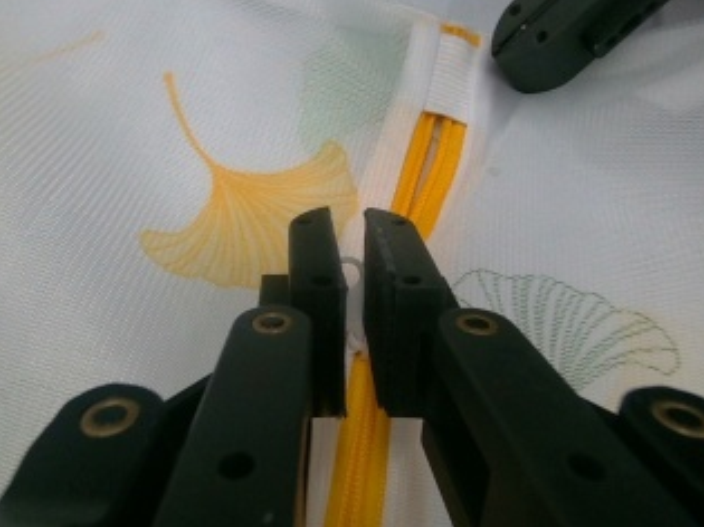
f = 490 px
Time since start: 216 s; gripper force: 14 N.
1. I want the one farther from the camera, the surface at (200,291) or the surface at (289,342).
That would be the surface at (200,291).
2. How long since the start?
It has been 216 seconds since the start.
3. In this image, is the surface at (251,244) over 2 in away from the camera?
yes
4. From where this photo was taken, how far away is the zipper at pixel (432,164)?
5.0 in.
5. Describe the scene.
A black gripper reaches over a white mesh fabric item with a yellow-orange zipper, its fingers around the zipper's pull. The fabric is printed with ginkgo leaves, one solid yellow and another drawn in green outline. Part of another black device shows at the top right.
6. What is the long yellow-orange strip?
A zipper
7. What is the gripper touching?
The zipper's pull, it seems
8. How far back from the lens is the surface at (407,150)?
Roughly 5.0 in.
